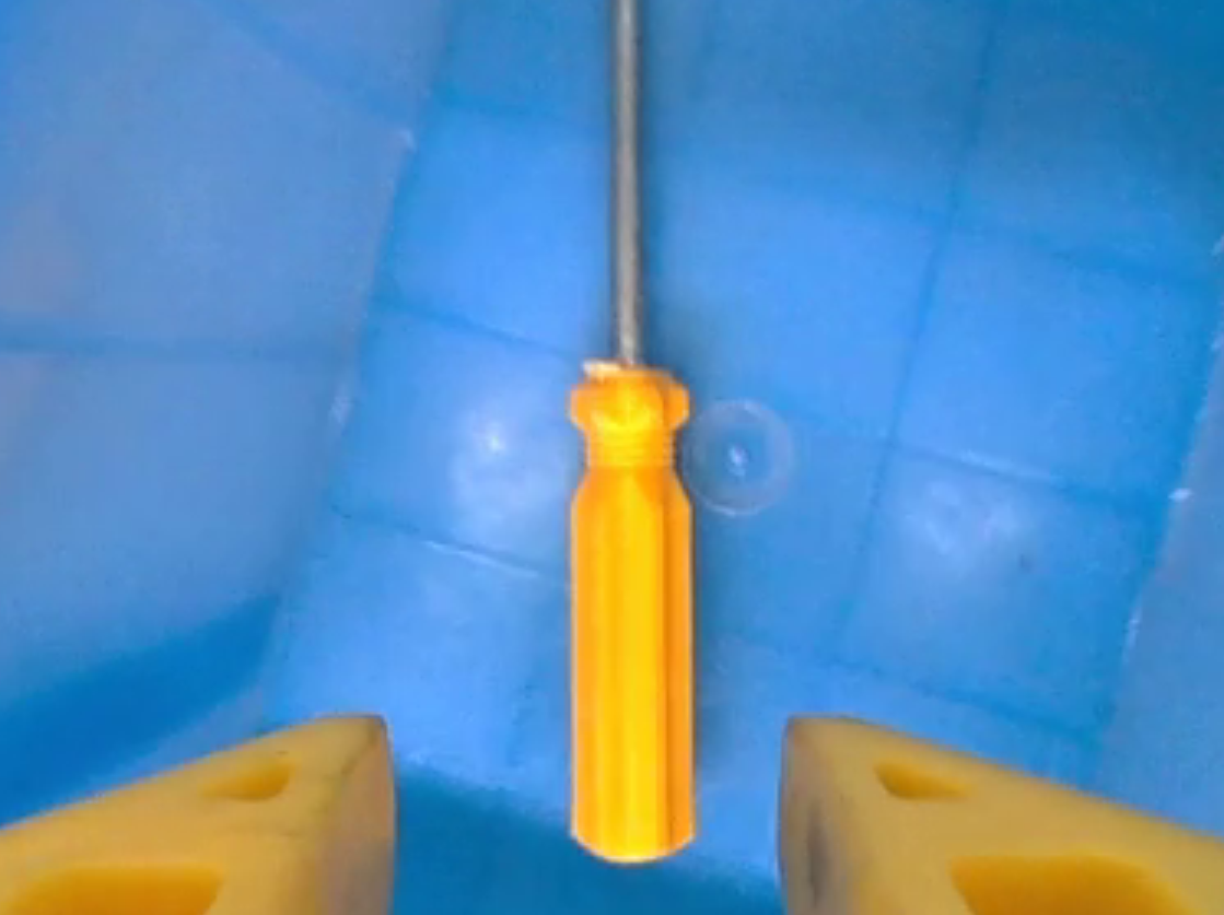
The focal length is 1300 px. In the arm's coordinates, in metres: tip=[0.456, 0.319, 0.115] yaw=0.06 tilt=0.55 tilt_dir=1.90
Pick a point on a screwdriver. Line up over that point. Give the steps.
Screwdriver: pixel (631, 523)
Spot straight below the gripper: (682, 589)
Gap right in the picture ≈ -0.007 m
Gap up in the picture ≈ 0.009 m
Picture right, in the arm's axes = (cos(yaw), sin(yaw)) = (cos(0.06), sin(0.06)) = (0.998, 0.060)
Picture up, in the arm's axes = (-sin(yaw), cos(yaw)) = (-0.060, 0.998)
Move = gap right × picture right + gap up × picture up = -0.007 × (0.998, 0.060) + 0.009 × (-0.060, 0.998) = (-0.008, 0.009) m
Target = tip + move = (0.456, 0.319) + (-0.008, 0.009) = (0.448, 0.328) m
Distance to move = √((-0.008)² + 0.009²) = 0.012 m
Lined up already (within 0.02 m)? 0.012 < 0.02, so yes
